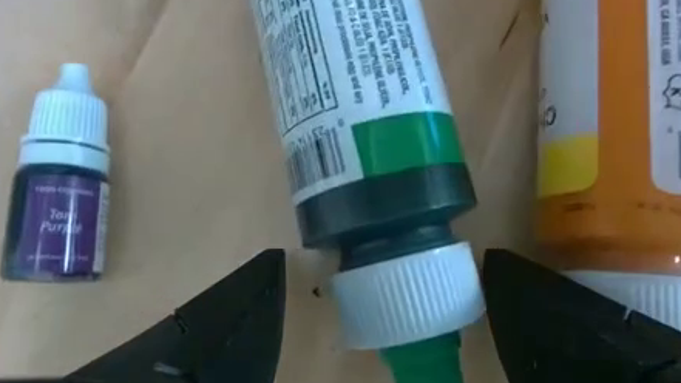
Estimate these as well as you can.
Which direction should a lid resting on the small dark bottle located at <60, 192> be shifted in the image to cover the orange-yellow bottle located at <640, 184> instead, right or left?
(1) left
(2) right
2
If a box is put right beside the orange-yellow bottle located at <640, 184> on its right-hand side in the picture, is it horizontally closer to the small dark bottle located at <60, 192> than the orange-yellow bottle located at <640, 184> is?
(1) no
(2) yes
1
